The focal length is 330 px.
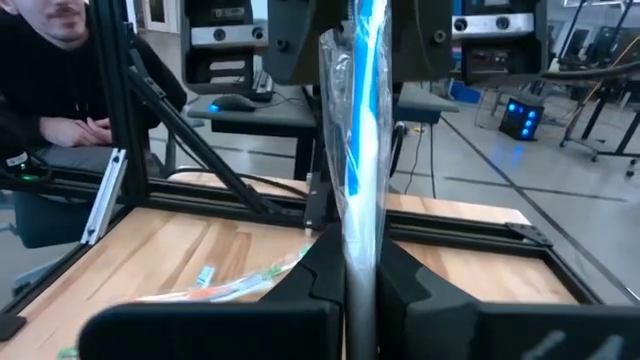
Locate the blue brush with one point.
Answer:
(362, 150)

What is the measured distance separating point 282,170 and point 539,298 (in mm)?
2265

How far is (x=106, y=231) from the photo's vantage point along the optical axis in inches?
19.75

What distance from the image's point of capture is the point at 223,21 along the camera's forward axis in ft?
0.564

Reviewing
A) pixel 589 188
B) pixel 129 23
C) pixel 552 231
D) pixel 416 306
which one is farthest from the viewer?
pixel 589 188

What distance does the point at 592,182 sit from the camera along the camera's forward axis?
3.358 metres

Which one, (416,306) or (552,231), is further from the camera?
(552,231)

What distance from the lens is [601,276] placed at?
6.587 feet

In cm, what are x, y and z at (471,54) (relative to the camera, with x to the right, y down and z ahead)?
(8.0, -6.7, 16.9)

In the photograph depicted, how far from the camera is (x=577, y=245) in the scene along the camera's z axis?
2278mm

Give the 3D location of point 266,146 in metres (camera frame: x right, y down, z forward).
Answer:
(-0.506, -0.334, 3.080)

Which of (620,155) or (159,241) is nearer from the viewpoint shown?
(159,241)

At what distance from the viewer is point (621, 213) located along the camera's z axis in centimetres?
279.9

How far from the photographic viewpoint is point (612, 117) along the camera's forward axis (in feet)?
15.506

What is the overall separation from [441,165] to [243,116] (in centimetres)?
281.4

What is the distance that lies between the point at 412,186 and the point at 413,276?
2792 millimetres

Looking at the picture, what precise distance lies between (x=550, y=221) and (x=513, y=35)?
2965mm

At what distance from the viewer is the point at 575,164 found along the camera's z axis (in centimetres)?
380.9
